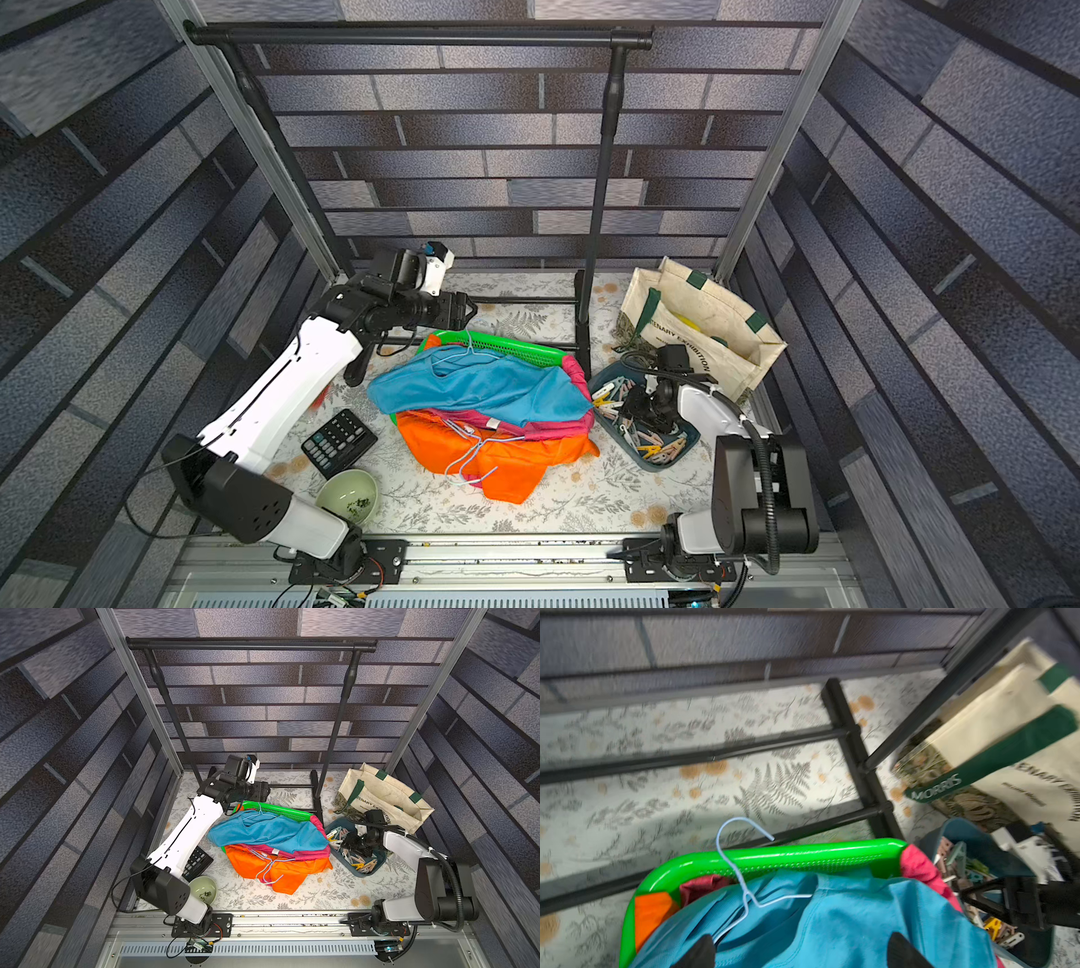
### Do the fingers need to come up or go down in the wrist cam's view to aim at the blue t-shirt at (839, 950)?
Down

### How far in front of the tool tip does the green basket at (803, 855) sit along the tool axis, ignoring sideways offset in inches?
Roughly 6.9in

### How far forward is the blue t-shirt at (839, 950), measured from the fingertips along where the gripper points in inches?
Roughly 4.0in

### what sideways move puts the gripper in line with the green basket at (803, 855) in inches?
0.3in to the right

